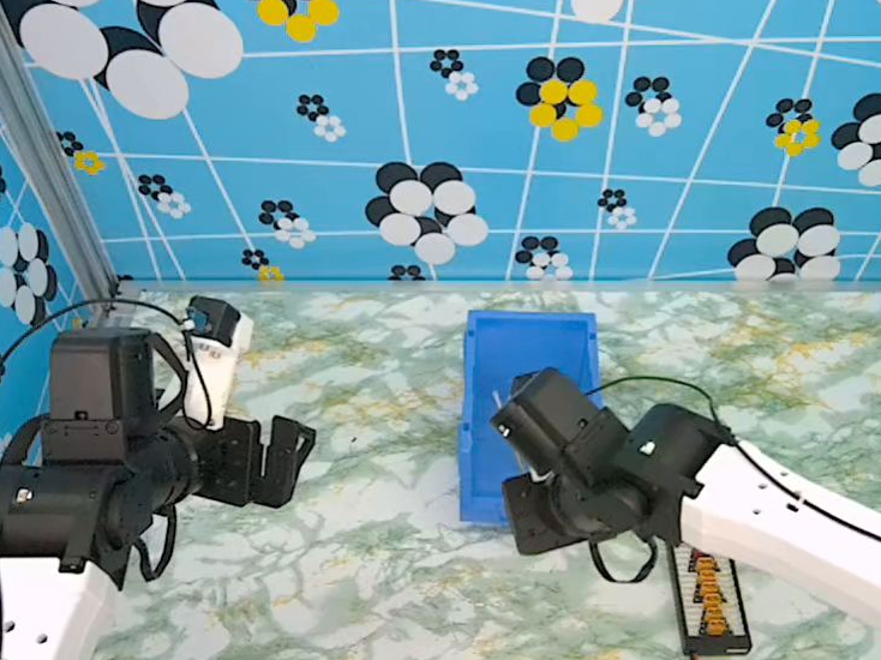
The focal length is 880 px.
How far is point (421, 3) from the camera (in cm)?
96.2
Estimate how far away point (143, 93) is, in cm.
103.5
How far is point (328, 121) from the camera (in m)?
1.07
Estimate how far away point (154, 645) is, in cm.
90.8
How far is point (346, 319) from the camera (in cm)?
119.3
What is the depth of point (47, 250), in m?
1.13
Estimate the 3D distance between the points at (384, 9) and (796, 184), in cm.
55.8
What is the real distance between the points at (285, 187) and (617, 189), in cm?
43.1
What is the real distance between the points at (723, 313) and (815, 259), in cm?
16.7
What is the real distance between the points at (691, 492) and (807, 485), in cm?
6.8
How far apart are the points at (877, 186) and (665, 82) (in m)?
0.32
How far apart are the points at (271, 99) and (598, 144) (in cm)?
39.9
